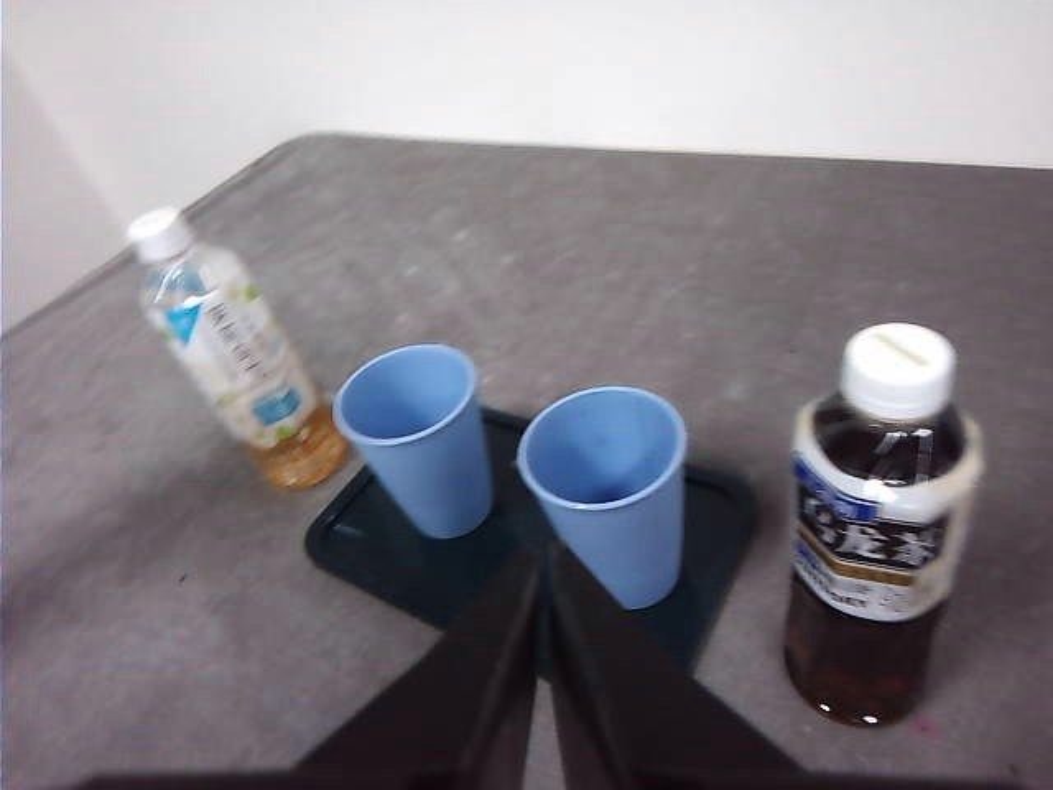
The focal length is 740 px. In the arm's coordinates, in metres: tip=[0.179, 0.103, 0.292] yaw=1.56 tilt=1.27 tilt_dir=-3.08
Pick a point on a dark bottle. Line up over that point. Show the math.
Dark bottle: pixel (874, 525)
Where the gripper would land: below the picture
Offset right in the picture ≈ 0.090 m
Offset up in the picture ≈ 0.095 m
Picture right, in the arm's axes = (cos(yaw), sin(yaw)) = (cos(1.56), sin(1.56)) = (0.011, 1.000)
Picture up, in the arm's axes = (-sin(yaw), cos(yaw)) = (-1.000, 0.011)
Move = offset right × picture right + offset up × picture up = 0.090 × (0.011, 1.000) + 0.095 × (-1.000, 0.011) = (-0.094, 0.091) m
Target = tip + move = (0.179, 0.103) + (-0.094, 0.091) = (0.085, 0.194) m
Length of the move = √((-0.094)² + 0.091²) = 0.131 m
Lined up before moving (within 0.02 m)? 0.131 ≥ 0.02, so no
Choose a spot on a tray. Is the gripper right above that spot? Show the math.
Tray: pixel (397, 553)
Where the gripper would land: below the picture
Offset right in the picture ≈ -0.151 m
Offset up in the picture ≈ 0.225 m
Picture right, in the arm's axes = (cos(yaw), sin(yaw)) = (cos(1.56), sin(1.56)) = (0.011, 1.000)
Picture up, in the arm's axes = (-sin(yaw), cos(yaw)) = (-1.000, 0.011)
Move = offset right × picture right + offset up × picture up = -0.151 × (0.011, 1.000) + 0.225 × (-1.000, 0.011) = (-0.227, -0.149) m
Target = tip + move = (0.179, 0.103) + (-0.227, -0.149) = (-0.048, -0.046) m
Length of the move = √((-0.227)² + (-0.149)²) = 0.272 m
Lined up (within 0.02 m)? 0.272 ≥ 0.02, so no
